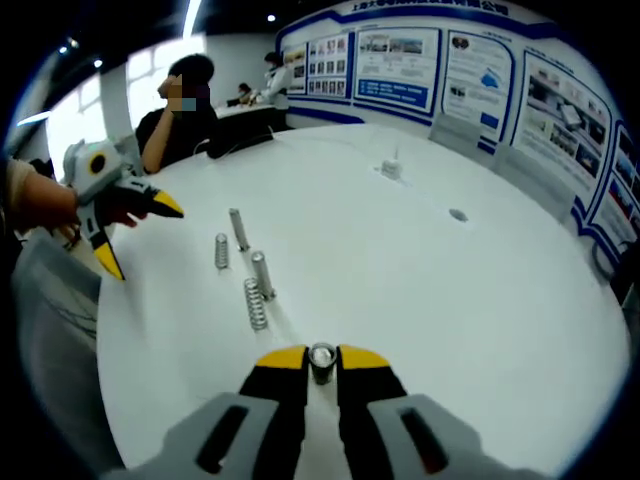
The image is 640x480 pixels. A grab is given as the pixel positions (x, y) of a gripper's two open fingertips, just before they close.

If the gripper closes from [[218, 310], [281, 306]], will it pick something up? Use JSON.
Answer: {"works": false, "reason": "misses"}

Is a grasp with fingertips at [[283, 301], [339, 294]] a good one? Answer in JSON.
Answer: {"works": false, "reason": "misses"}

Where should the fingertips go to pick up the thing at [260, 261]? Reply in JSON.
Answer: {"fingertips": [[257, 305], [270, 256]]}

